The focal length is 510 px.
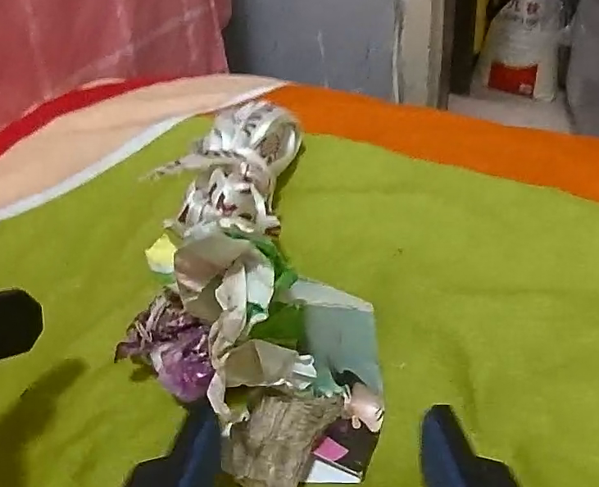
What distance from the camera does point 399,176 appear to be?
8.29 inches

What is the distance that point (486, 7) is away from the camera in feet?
4.305

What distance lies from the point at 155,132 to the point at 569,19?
4.709ft

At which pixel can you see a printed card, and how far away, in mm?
[348,330], 128 mm

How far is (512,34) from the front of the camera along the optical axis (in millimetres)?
1300

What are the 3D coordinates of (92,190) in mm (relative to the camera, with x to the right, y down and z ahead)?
(-100, -27, 228)

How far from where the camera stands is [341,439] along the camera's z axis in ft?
0.408

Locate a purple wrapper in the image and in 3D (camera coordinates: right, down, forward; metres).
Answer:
[180,351], at (-0.034, 0.030, 0.139)

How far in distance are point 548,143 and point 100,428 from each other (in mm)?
233

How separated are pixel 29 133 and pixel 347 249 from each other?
22.3cm

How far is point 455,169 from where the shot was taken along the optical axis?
0.212 m

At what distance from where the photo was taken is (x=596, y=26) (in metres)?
0.966

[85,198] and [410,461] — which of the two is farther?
[85,198]

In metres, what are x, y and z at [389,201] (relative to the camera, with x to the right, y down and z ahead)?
(0.036, -0.017, 0.198)

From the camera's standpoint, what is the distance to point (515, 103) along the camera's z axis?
53.65 inches

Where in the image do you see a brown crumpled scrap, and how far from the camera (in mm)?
[279,445], 118 mm

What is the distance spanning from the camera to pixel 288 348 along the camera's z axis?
127 mm

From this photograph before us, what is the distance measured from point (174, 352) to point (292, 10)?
1.952 feet

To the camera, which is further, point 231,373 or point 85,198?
point 85,198

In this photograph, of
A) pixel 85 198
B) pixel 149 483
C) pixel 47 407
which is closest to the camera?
pixel 149 483
